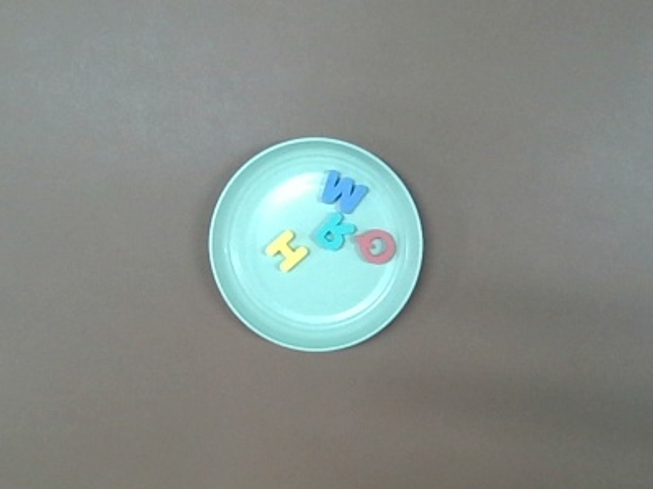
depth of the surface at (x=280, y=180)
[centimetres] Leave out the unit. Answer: 61.1
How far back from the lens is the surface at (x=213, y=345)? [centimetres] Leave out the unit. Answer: 63.4
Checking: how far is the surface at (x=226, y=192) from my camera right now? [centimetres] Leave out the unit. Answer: 59.5
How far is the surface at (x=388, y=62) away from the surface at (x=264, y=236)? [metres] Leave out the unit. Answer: 0.198
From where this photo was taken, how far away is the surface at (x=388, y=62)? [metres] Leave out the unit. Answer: 0.602
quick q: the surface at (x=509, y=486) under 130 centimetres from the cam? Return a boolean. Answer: true
